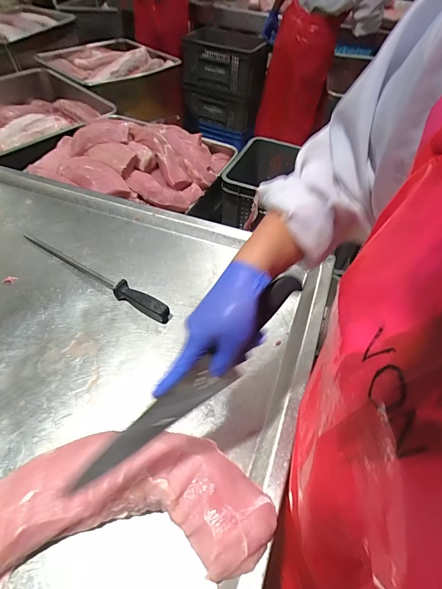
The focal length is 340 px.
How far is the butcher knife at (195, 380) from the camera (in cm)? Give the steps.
Edge pixels: (74, 492), (292, 275)
Physical span across the view ≈ 35.4 cm
Span in pixels = √((292 − 74)² + (492 − 275)²) = 308 px
Distance from the camera = focal length × physical span / span in pixels = 340 × 35.4 / 308 = 39.1 cm
